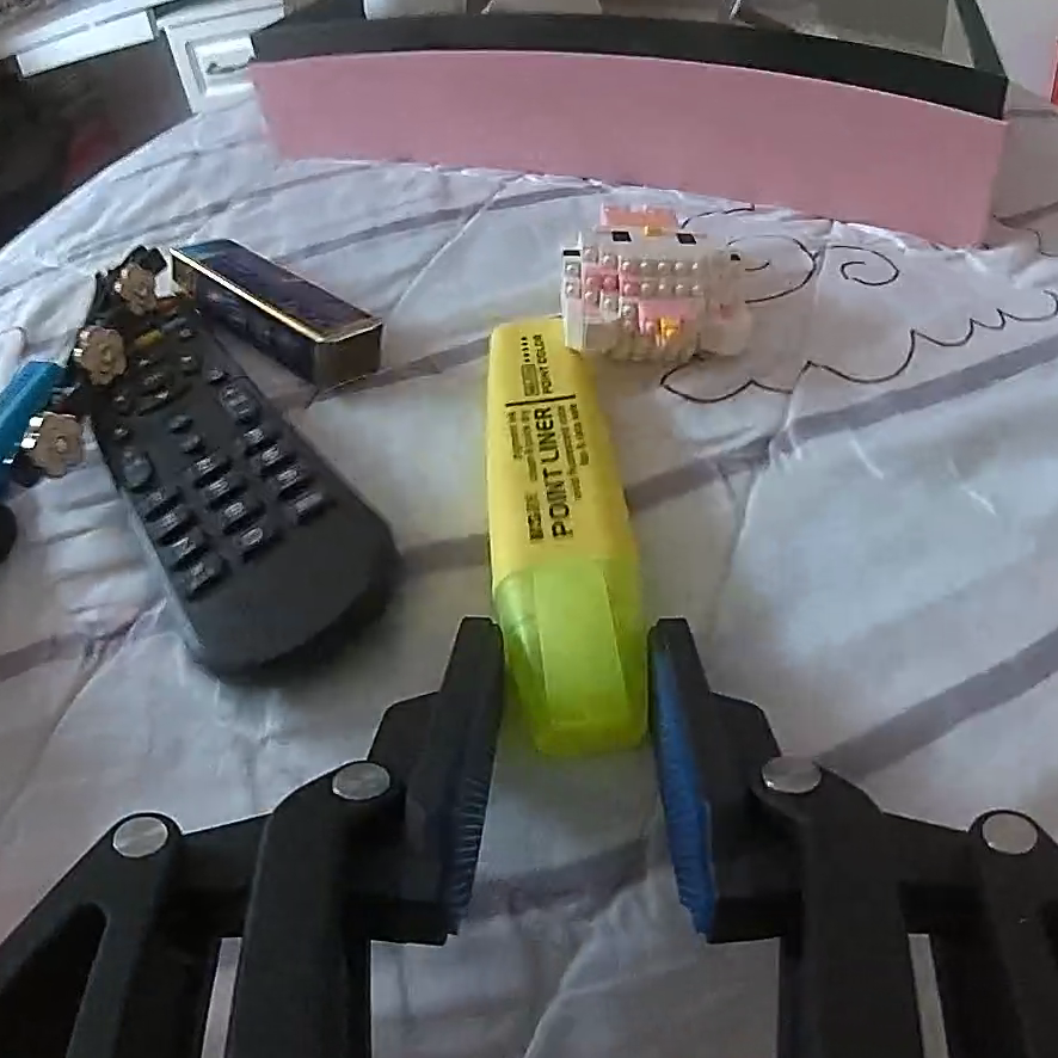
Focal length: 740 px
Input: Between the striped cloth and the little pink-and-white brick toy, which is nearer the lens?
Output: striped cloth
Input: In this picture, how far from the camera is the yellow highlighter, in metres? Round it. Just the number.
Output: 0.12
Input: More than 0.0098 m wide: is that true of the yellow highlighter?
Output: yes
